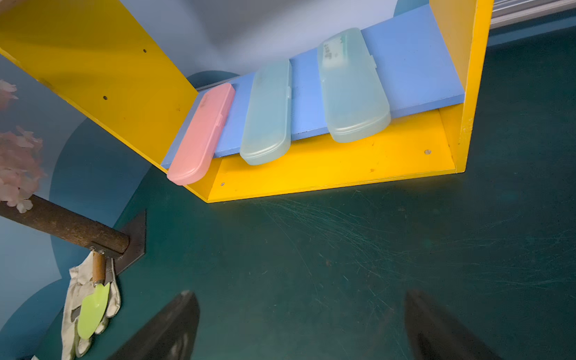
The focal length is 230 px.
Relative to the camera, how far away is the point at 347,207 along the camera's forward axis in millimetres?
402

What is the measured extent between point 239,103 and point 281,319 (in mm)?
354

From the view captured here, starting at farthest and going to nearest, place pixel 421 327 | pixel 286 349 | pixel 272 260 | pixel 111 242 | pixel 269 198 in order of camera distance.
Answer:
1. pixel 111 242
2. pixel 269 198
3. pixel 272 260
4. pixel 286 349
5. pixel 421 327

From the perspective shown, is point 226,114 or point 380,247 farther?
point 226,114

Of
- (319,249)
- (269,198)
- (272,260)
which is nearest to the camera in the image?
(319,249)

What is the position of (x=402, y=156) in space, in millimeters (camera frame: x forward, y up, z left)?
(394, 38, -196)

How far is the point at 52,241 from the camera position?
0.629m

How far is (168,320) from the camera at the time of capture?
0.276 ft

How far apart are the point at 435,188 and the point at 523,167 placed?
0.111 meters

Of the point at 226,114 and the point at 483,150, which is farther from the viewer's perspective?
the point at 226,114

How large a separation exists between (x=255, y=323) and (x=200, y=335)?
0.348ft

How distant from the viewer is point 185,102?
1.688 feet

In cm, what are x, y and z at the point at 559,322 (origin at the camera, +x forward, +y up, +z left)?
(23.2, -13.5, -27.5)

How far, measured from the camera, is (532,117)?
0.339 meters

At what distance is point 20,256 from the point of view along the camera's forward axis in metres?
0.588

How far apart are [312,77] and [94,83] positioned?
1.115ft

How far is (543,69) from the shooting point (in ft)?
1.203

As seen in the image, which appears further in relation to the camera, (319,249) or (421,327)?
(319,249)

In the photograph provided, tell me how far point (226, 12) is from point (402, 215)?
55.1cm

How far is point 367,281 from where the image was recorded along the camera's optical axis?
12.98 inches

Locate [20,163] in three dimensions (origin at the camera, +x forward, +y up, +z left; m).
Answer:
(0.421, 0.026, 0.463)

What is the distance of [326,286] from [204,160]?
0.260 m

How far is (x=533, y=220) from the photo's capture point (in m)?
0.280
